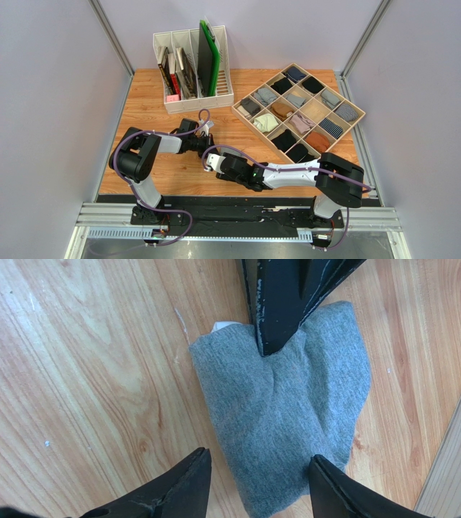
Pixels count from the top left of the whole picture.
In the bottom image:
Does the ray from the fingers go within 3 centimeters of the underwear near (283, 416)? Answer: Yes
how far is the underwear near (283, 416) in front of gripper along the direction its pointing
(Unit: centimeters) Answer: 1.8
